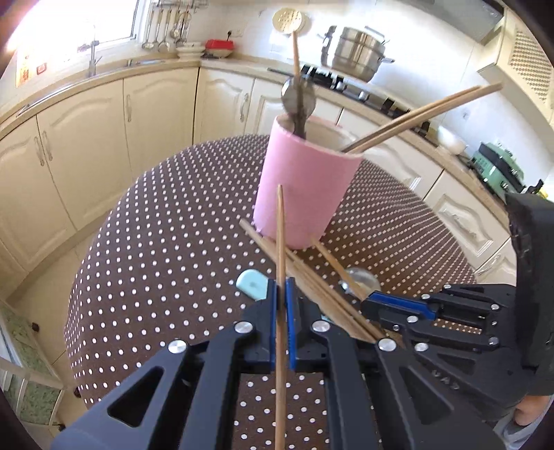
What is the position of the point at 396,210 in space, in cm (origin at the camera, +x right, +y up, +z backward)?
(19.9, 3.5, -32.0)

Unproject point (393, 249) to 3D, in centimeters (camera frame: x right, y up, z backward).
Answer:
(15.2, -2.3, -25.2)

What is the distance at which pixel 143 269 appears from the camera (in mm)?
155

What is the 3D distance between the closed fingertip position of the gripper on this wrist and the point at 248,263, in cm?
6.3

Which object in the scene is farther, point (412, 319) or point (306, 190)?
point (306, 190)

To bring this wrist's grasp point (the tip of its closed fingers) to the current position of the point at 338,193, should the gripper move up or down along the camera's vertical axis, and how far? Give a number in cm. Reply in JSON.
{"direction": "up", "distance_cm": 6.7}

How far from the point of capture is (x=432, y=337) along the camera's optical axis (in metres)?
0.09

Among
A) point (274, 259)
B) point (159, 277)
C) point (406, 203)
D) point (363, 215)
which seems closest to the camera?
point (159, 277)

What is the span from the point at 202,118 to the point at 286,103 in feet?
3.61

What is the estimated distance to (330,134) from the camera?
0.19m

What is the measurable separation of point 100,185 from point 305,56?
1.42 m

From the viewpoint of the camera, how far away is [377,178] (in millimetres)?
384

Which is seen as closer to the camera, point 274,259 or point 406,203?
point 274,259

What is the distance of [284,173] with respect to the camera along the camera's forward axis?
0.523 feet

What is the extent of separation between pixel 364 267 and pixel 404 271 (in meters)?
0.07

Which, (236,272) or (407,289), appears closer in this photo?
(236,272)

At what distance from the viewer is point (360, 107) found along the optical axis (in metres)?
0.59

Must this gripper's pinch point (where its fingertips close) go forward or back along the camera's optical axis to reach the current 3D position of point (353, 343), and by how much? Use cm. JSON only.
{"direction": "back", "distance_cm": 6.3}

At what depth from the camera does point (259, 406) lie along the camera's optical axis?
0.11 m

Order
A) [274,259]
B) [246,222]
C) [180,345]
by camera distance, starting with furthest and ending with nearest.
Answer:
[246,222]
[274,259]
[180,345]

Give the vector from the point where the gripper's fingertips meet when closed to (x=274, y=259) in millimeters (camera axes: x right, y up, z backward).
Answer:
(-4, 10, -64)

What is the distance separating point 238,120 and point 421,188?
0.85m

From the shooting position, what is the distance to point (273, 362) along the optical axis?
65 mm

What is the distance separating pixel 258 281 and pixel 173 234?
95mm

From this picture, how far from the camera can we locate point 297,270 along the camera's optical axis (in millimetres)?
187

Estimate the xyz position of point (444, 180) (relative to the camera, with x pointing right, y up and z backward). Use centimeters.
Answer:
(55.6, 17.2, -53.9)

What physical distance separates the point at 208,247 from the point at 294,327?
0.438 ft
